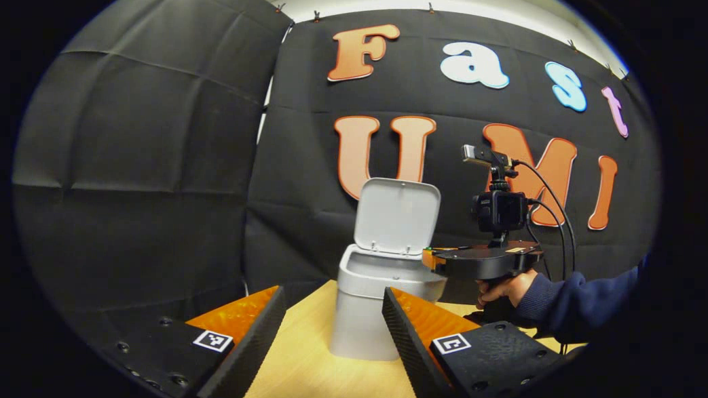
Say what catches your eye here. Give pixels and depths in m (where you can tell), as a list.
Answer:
- dark blue sleeve (580, 297)
- bin (364, 311): 0.403 m
- wooden tabletop (309, 386)

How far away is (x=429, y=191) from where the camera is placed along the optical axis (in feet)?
1.85

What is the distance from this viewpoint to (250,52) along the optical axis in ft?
2.04

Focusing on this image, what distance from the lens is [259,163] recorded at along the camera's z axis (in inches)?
31.87

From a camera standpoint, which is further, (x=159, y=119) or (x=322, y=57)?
(x=322, y=57)

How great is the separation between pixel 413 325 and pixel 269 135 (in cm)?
89.1

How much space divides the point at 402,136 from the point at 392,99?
7.03 inches

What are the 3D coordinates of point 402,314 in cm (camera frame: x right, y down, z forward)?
(3.0, 7.7, 10.8)

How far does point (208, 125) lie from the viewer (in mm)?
560

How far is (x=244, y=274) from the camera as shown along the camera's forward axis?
832 mm

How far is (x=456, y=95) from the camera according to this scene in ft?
2.02

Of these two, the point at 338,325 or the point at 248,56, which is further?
the point at 248,56

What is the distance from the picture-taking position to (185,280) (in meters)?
0.52

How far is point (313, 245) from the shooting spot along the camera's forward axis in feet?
2.75

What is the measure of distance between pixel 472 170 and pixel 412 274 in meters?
0.41

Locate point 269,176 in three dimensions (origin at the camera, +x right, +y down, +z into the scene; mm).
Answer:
(-334, -100, 813)

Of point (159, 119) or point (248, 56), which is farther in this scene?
point (248, 56)

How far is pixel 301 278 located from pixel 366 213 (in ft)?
1.65
